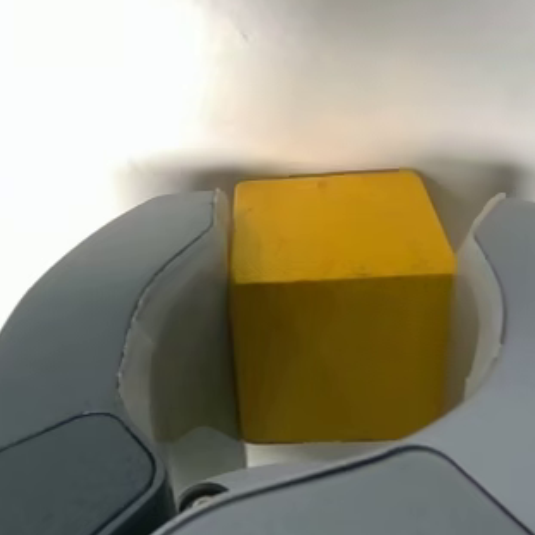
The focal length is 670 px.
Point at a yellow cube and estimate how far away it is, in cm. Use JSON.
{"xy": [343, 298], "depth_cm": 11.3}
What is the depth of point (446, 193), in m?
0.152
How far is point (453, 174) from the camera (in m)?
0.149
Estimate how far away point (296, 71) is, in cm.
13.9
